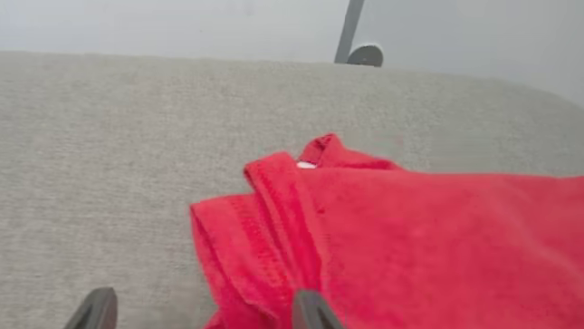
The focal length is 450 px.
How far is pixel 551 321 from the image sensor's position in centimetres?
14.1

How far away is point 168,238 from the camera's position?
0.182 meters

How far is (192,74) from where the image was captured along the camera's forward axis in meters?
0.294

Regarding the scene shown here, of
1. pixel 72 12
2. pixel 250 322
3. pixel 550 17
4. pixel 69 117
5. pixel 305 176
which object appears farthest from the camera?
pixel 550 17

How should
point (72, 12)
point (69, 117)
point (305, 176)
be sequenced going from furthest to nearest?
point (72, 12) > point (69, 117) > point (305, 176)

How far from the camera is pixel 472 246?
0.533 feet

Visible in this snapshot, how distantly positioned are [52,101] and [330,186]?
0.173 meters

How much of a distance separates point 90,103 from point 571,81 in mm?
609

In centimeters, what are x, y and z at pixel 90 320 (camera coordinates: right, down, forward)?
(-4.1, 3.2, 8.3)

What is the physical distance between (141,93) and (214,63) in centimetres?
6.3

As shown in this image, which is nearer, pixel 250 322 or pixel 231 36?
pixel 250 322

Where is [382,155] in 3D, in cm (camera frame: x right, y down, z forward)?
(4.7, -0.4, 25.6)

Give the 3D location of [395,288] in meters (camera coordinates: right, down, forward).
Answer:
(0.033, 0.041, 0.152)

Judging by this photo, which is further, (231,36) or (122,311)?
(231,36)

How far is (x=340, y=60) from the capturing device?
548mm

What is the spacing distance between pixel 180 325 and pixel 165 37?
393mm

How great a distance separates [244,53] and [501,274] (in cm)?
40.6

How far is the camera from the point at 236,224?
0.156 meters

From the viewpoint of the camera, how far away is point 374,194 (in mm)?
178

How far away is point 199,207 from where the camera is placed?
160 millimetres

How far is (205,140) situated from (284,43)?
296 mm

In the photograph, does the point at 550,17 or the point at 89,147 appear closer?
the point at 89,147

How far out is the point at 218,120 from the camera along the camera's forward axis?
0.256 metres
